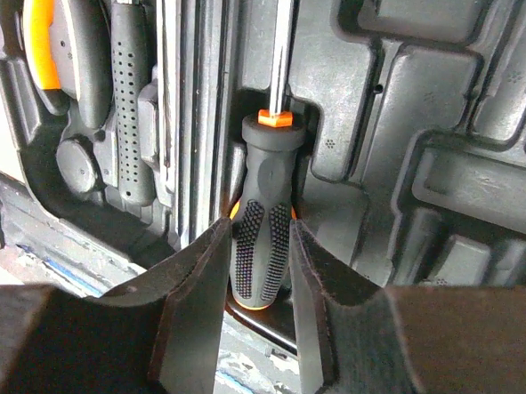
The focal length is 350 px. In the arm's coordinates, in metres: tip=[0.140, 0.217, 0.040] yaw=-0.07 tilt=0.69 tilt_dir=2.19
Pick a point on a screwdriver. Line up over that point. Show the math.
Screwdriver: at (263, 213)
Going straight down, the gripper lands at: (260, 228)
Offset right in the image ≈ 0.004 m
Offset up in the image ≈ 0.009 m
Image right, in the arm's axes = (cos(yaw), sin(yaw)) = (cos(-0.07), sin(-0.07)) = (0.998, -0.070)
Image up, in the arm's axes = (-sin(yaw), cos(yaw)) = (0.070, 0.998)
Move = offset right × image right + offset up × image up = 0.004 × (0.998, -0.070) + 0.009 × (0.070, 0.998) = (0.005, 0.009) m
Target = tip + move = (0.140, 0.217) + (0.005, 0.009) = (0.145, 0.226) m
Distance to move = √(0.005² + 0.009²) = 0.010 m
Lined up to begin with (within 0.02 m)? 0.010 < 0.02, so yes
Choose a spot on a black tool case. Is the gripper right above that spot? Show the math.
Black tool case: at (424, 80)
Going straight down, the gripper lands at: (260, 228)
Offset right in the image ≈ 0.058 m
Offset up in the image ≈ 0.062 m
Image right, in the arm's axes = (cos(yaw), sin(yaw)) = (cos(-0.07), sin(-0.07)) = (0.998, -0.070)
Image up, in the arm's axes = (-sin(yaw), cos(yaw)) = (0.070, 0.998)
Move = offset right × image right + offset up × image up = 0.058 × (0.998, -0.070) + 0.062 × (0.070, 0.998) = (0.062, 0.058) m
Target = tip + move = (0.140, 0.217) + (0.062, 0.058) = (0.202, 0.275) m
Distance to move = √(0.062² + 0.058²) = 0.085 m
Lined up (within 0.02 m)? 0.085 ≥ 0.02, so no
